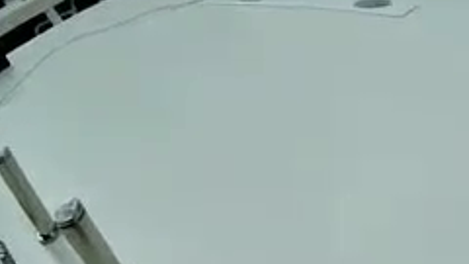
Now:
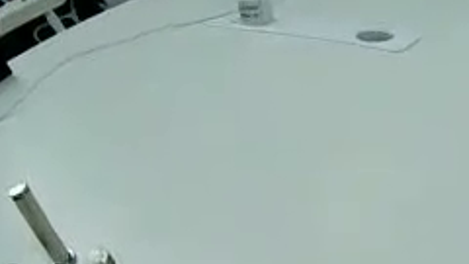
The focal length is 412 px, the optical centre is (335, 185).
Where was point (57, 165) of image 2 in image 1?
[50, 147]
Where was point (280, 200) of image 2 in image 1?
[273, 159]
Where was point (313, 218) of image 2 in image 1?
[308, 174]
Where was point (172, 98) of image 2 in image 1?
[166, 71]
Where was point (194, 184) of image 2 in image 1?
[184, 149]
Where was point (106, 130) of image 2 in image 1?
[98, 105]
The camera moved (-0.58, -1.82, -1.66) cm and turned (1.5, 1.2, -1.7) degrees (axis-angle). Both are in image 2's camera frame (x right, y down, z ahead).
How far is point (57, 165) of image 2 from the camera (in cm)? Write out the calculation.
Match in image 1: (50, 147)
Lens distortion: too large to triangulate
Depth ≈ 28.5 cm
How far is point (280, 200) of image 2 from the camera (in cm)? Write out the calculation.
Match in image 1: (273, 159)
Lens distortion: small
With the camera's turn undone = (273, 159) rotated by (-1.5, -1.2, 1.7) degrees = (265, 168)
Shift in y = 168 - 200 = -32 px
Pixels from centre = 168 - 185 = -17 px
Depth = (focal length * move down - pixels from centre * move ahead) / shift = (412 * (-1.82) - (-17) * (-1.66)) / (-32) = (-749.84 - 28.22) / (-32) = -778.06 / (-32) = 24.3 cm
